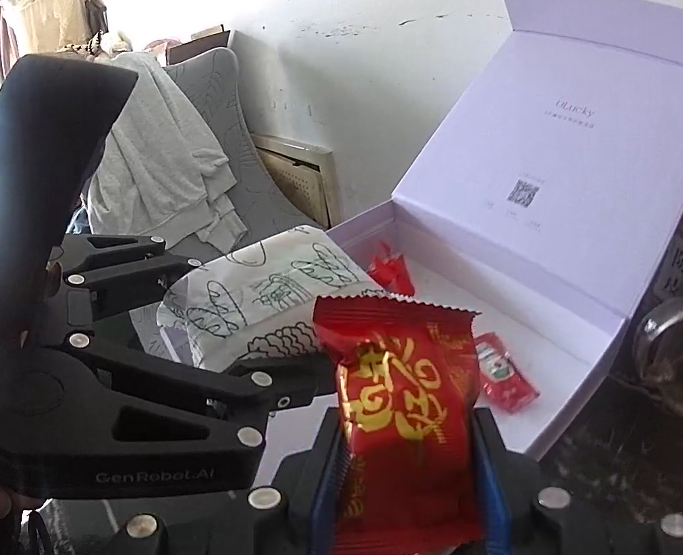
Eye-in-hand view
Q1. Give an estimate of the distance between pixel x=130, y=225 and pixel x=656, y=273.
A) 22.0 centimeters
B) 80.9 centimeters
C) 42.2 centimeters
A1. B) 80.9 centimeters

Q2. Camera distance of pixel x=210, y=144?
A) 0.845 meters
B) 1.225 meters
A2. A) 0.845 meters

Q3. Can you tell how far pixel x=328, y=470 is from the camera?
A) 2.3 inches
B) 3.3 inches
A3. B) 3.3 inches

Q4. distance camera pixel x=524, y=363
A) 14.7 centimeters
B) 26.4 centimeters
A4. B) 26.4 centimeters

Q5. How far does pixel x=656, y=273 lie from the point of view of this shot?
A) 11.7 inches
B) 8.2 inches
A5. B) 8.2 inches

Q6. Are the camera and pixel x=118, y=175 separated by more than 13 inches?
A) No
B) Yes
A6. B) Yes

